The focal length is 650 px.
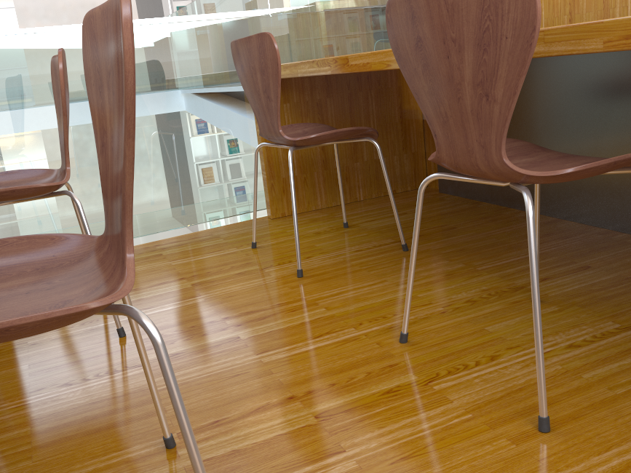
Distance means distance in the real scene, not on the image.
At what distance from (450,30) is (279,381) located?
2.35 ft

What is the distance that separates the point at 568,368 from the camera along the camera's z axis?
1.20m

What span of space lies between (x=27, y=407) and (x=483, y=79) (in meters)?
1.05

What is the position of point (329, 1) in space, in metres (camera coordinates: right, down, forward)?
(0.07, -1.25, 3.43)

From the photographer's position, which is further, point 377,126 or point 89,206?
point 377,126

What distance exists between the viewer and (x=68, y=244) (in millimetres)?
899

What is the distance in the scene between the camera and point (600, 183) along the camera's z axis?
1.99 metres

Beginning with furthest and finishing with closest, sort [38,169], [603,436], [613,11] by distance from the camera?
[613,11], [38,169], [603,436]

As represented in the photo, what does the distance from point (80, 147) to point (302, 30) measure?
100 centimetres

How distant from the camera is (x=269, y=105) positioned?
1887 mm

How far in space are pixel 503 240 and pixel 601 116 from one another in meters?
0.46

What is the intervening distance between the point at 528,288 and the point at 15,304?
1.23 metres

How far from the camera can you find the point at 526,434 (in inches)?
39.8

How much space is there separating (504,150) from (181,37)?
170 cm

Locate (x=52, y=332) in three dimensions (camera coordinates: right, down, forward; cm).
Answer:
(-68, 25, 166)

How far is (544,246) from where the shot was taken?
191 centimetres

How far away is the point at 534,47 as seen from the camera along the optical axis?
0.90 m

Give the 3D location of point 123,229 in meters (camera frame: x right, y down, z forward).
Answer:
(-0.21, -0.01, 0.69)

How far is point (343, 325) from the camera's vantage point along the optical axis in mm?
1499

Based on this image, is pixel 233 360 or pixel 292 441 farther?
pixel 233 360

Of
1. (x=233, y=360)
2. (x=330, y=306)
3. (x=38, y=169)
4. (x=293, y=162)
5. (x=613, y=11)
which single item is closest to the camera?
(x=233, y=360)

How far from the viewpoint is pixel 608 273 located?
64.6 inches

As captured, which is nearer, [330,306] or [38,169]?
[330,306]
